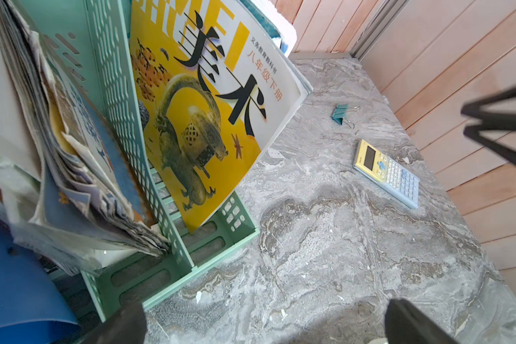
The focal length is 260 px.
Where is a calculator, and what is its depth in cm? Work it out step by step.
Location: (382, 170)
Endpoints: (357, 151), (417, 195)
Apparent size = sqrt((417 - 357)^2 + (195 - 151)^2) = 74 px
Real size: about 16.1 cm
Distance from the camera = focal length * real size / apparent size = 260 * 16.1 / 74 = 56.6 cm
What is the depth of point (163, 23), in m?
0.228
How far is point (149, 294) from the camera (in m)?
0.298
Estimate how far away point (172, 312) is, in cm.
30.3
